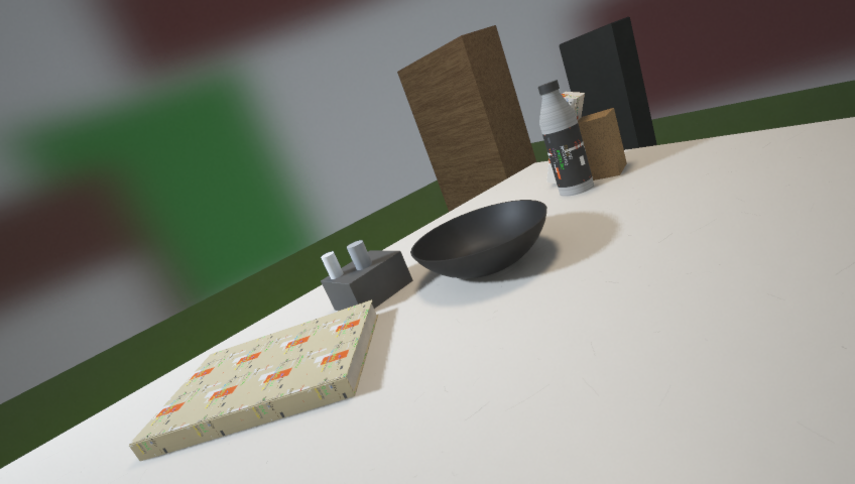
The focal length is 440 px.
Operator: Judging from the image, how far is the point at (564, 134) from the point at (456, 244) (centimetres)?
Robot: 23.9
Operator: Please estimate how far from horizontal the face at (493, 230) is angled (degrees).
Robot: 43
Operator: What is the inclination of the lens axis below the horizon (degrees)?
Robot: 16
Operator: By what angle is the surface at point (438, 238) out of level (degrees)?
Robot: 59
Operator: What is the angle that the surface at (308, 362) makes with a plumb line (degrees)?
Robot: 90
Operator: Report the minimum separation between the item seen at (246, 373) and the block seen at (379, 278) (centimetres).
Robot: 0.8
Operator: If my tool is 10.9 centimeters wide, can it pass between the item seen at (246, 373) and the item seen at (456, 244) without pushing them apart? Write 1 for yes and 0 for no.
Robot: 0
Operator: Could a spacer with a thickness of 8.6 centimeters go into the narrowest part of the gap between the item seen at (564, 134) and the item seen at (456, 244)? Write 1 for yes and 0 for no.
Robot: 1
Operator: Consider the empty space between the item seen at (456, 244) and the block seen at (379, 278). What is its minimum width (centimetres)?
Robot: 1.9
